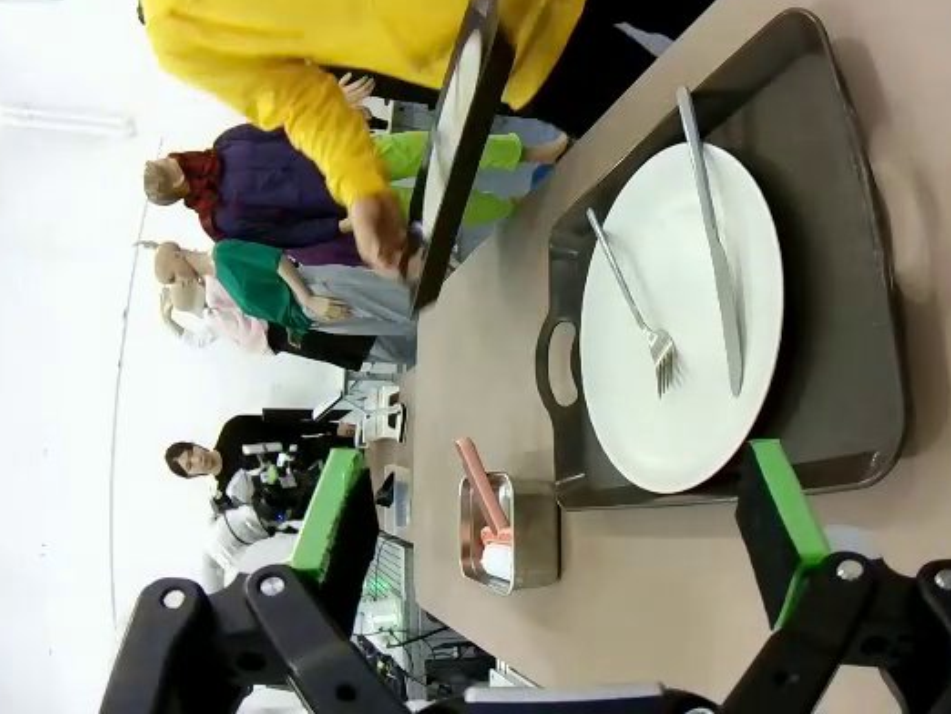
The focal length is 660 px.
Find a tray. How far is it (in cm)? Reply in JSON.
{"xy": [775, 104], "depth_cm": 42.6}
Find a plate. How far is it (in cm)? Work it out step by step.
Location: (669, 441)
Edge pixels: (669, 493), (692, 175)
Size in the image = √((692 − 669)² + (493 − 175)²) = 319 px
Real size ≈ 23.0 cm
Distance = focal length × real size / size in the image = 660 × 23.0 / 319 = 47.6 cm
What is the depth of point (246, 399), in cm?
392.9
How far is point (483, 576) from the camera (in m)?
0.717
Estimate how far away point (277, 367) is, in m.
4.076
